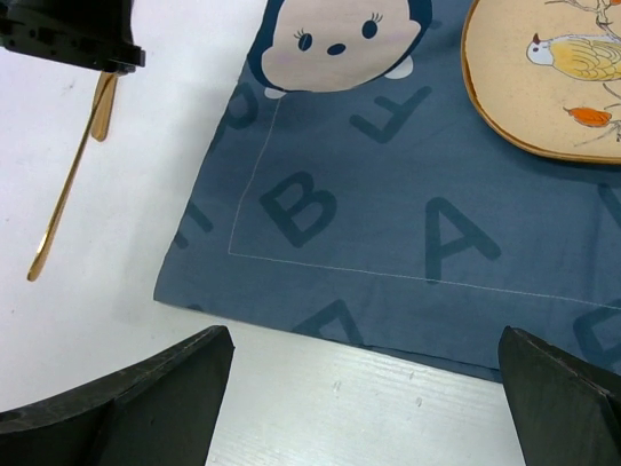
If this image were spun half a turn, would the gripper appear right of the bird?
yes
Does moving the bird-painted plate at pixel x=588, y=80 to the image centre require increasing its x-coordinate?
no
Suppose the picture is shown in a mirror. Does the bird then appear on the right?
no
